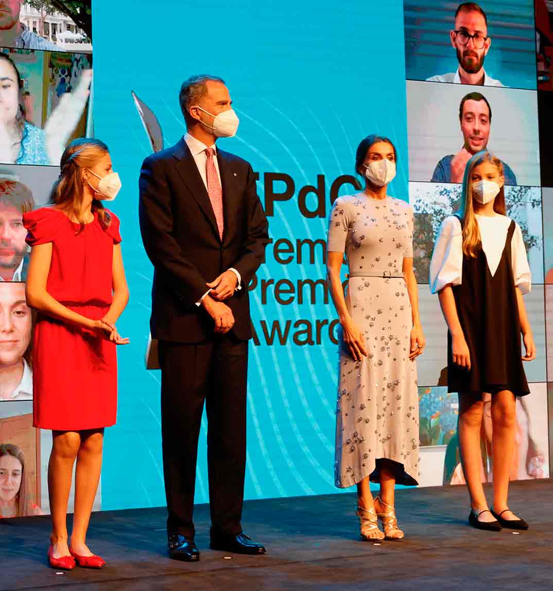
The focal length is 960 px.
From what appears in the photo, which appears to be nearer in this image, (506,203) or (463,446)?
(463,446)

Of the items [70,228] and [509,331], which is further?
[509,331]

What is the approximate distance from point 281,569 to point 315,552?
1.06 ft

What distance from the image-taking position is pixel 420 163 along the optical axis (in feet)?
17.3

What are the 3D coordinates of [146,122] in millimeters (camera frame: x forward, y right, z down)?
(4637, -627, -835)

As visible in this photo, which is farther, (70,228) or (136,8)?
(136,8)

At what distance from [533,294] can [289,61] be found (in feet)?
6.34

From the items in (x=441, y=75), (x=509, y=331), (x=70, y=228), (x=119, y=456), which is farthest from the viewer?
(x=441, y=75)

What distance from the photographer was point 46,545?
138 inches

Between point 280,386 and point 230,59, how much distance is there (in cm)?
167

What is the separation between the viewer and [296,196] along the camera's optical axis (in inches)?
196

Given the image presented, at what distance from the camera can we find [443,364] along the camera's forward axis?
526 centimetres

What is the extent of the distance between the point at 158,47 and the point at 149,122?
1.24 feet

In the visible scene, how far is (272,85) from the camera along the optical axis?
494 cm

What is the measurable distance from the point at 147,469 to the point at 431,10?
9.61ft

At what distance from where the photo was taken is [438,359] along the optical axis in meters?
5.25

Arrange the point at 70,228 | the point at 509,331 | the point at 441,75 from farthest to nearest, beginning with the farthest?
1. the point at 441,75
2. the point at 509,331
3. the point at 70,228

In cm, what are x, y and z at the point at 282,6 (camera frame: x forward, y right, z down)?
(500, 3, -150)

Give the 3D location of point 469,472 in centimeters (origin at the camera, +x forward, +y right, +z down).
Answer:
(378, 76, 70)

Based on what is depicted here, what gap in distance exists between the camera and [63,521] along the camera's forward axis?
3072 mm

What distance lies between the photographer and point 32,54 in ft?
14.4

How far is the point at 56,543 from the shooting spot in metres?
3.08

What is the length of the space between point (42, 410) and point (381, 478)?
1.29m
